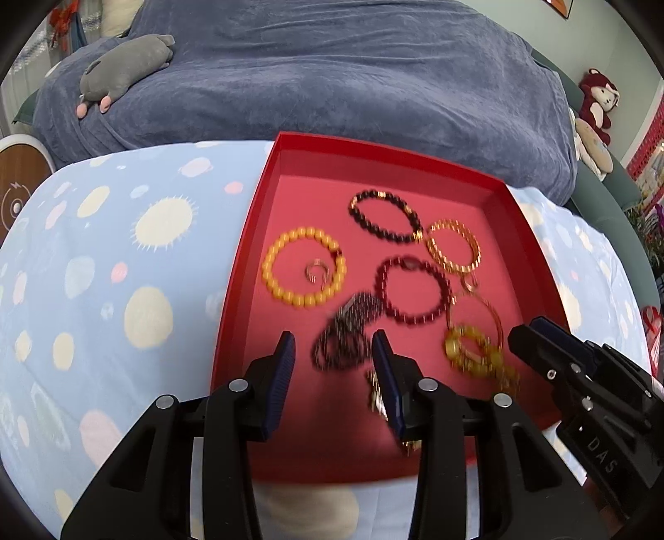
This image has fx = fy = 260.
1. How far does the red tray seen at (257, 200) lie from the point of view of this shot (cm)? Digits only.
15.6
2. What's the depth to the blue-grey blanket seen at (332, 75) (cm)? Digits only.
58.1
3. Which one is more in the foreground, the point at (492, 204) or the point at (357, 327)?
point at (357, 327)
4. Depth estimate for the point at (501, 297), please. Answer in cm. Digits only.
19.8
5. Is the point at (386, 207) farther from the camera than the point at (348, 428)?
yes
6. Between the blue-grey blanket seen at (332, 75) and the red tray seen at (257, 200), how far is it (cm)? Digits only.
66.9
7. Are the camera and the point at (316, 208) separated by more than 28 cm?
no
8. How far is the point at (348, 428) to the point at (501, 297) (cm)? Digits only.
17.5
